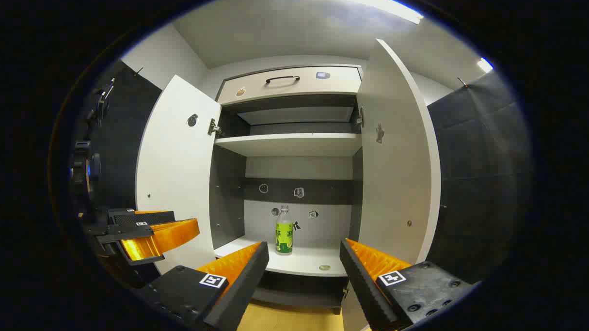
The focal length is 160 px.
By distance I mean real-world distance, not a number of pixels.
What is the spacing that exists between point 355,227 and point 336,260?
15.1 cm

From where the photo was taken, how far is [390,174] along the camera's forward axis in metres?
0.212

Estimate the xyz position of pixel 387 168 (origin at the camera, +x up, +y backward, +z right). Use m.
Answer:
(-0.004, -0.229, 0.157)

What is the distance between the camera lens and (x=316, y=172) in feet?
2.127

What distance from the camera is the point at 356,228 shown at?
1.539 ft

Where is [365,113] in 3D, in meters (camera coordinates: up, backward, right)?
(0.150, -0.336, 0.175)

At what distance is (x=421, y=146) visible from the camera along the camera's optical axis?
128 millimetres

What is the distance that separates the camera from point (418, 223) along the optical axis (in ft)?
0.388

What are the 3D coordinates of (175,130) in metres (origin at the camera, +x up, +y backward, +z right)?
(0.107, -0.304, -0.309)

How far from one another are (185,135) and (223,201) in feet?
1.022

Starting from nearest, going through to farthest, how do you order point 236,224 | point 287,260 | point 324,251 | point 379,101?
1. point 379,101
2. point 287,260
3. point 324,251
4. point 236,224

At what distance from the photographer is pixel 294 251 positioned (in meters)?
0.511

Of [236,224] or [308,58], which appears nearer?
[236,224]

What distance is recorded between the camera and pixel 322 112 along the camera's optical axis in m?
0.583

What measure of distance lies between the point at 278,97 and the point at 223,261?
1.649 ft

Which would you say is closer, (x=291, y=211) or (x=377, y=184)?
(x=377, y=184)

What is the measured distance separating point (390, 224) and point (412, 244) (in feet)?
0.238

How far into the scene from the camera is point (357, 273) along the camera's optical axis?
0.250ft

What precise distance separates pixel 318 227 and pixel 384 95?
589 mm

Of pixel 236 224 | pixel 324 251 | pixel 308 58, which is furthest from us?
pixel 308 58

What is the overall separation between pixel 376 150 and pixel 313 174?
38.7 cm

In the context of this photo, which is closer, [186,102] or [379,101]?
[379,101]

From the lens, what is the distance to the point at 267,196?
26.31 inches
